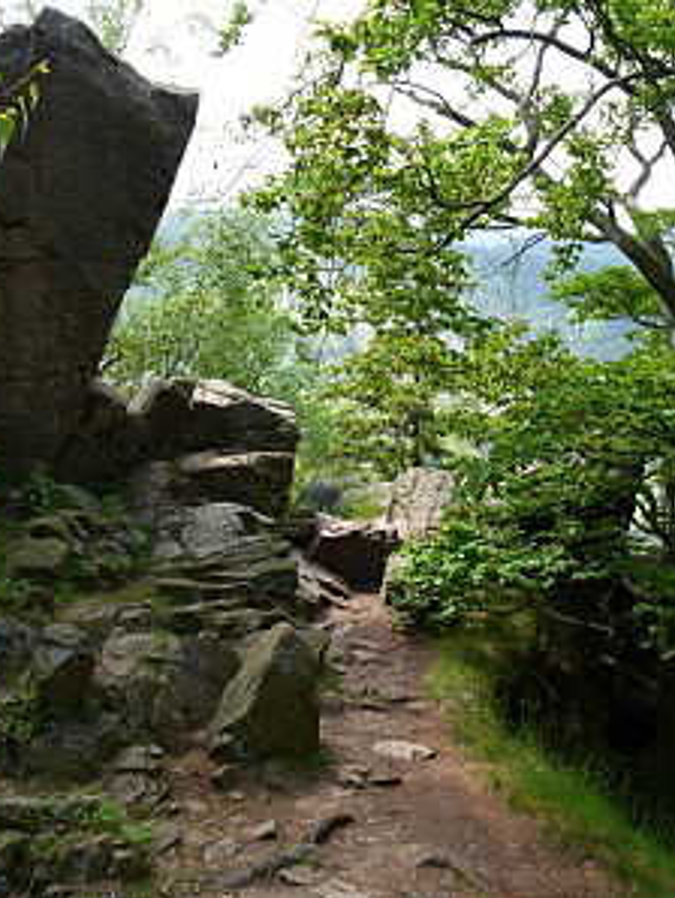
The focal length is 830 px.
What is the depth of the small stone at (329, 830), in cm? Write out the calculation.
Opposite edges: (307, 841), (348, 813)
Real span ≈ 40.7 cm
Span in pixels = √((348 − 307)² + (841 − 813)²) = 50 px
Depth = focal length × real span / span in pixels = 830 × 40.7 / 50 = 675.6 cm
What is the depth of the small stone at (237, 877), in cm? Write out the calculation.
Opposite edges: (217, 884), (262, 876)
Real span ≈ 32.2 cm
Span in pixels = √((262 − 217)² + (884 − 876)²) = 46 px
Depth = focal length × real span / span in pixels = 830 × 32.2 / 46 = 581.0 cm
